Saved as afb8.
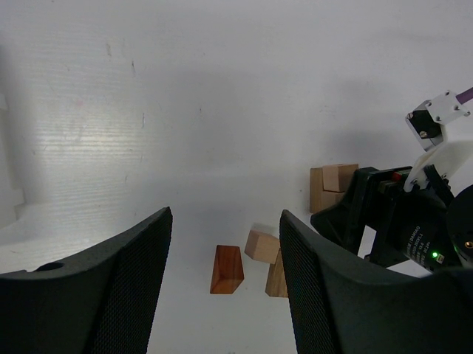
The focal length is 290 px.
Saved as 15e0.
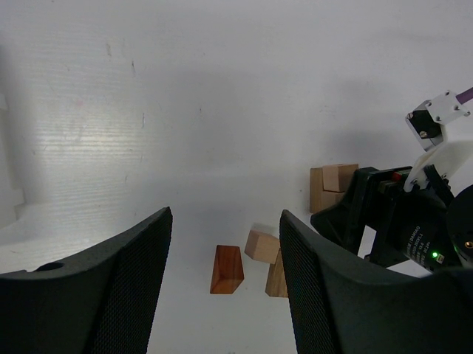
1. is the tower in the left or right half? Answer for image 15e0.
right
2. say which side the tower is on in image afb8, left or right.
right
